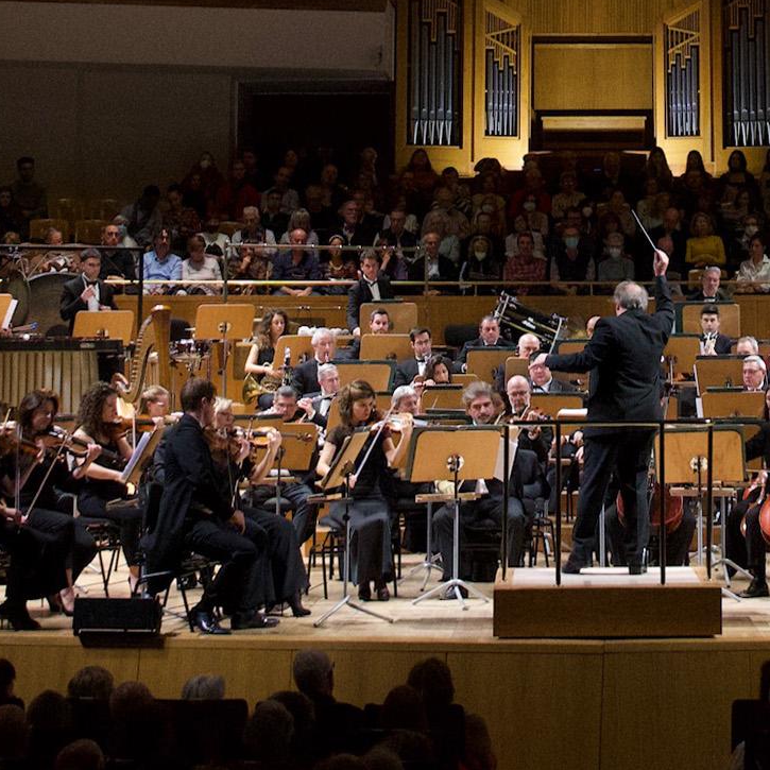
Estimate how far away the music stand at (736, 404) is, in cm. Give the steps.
Edge pixels: (700, 404), (765, 404)
Physical size ≈ 33.3 cm
Size in the image = 765 - 700 = 65 px
Focal length ≈ 1630 px
Distance = focal length * physical size / size in the image = 1630 * 33.3 / 65 = 835.1 cm
